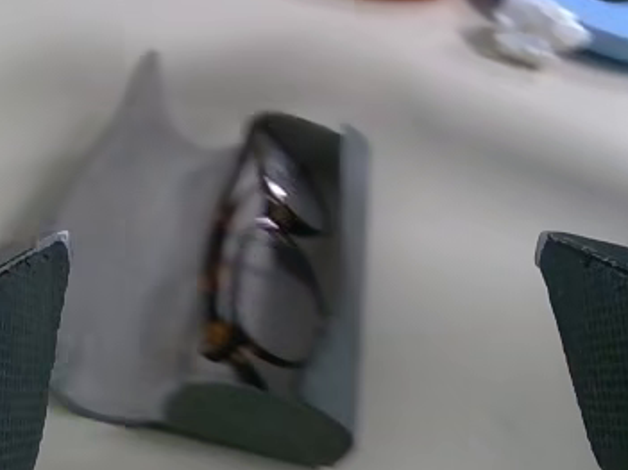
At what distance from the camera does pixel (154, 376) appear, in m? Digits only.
0.232
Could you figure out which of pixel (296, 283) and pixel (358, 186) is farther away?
pixel (358, 186)
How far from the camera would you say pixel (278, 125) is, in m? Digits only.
0.306
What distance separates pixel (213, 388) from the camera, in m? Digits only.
0.216
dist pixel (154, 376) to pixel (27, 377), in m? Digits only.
0.155
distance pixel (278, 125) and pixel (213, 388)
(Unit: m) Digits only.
0.131
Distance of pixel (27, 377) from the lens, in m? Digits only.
0.081
